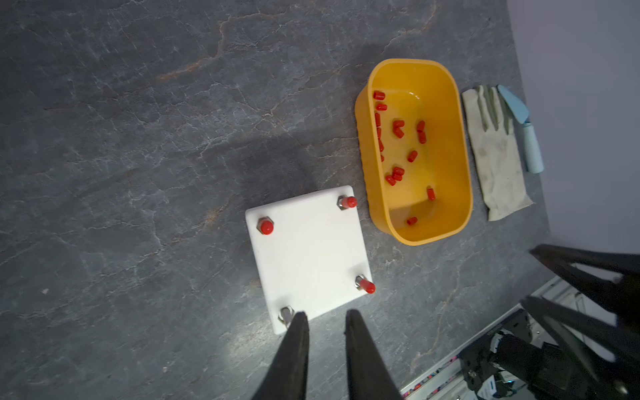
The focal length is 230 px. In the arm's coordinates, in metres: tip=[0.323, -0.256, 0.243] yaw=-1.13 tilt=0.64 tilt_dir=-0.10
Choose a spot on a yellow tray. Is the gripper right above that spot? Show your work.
Yellow tray: at (416, 84)
Spot straight below the gripper: (277, 266)
Offset right in the image ≈ 0.237 m
Offset up in the image ≈ 0.242 m
Image right, in the arm's axes = (cos(yaw), sin(yaw)) = (cos(-1.13), sin(-1.13)) = (0.427, -0.904)
Image up, in the arm's axes = (-sin(yaw), cos(yaw)) = (0.904, 0.427)
Move = offset right * image right + offset up * image up = 0.237 * (0.427, -0.904) + 0.242 * (0.904, 0.427) = (0.320, -0.111) m
New position = tip + move = (0.323, -0.256) + (0.320, -0.111) = (0.643, -0.367) m
Length of the move = sqrt(0.320^2 + (-0.111)^2) = 0.339 m
Lined up (within 0.02 m)? 0.339 >= 0.02, so no
